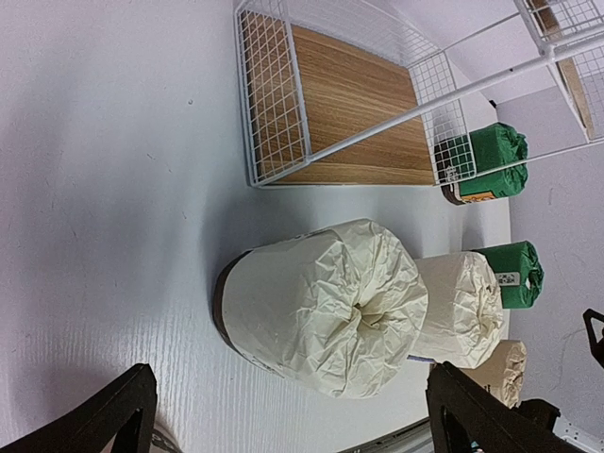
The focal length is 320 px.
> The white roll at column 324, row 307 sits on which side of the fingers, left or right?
right
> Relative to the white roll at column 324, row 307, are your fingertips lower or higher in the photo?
lower
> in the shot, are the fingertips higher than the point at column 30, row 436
yes
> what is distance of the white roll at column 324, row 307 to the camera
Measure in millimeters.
162
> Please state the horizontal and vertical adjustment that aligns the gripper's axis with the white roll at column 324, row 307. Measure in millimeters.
right: 16 / down: 22
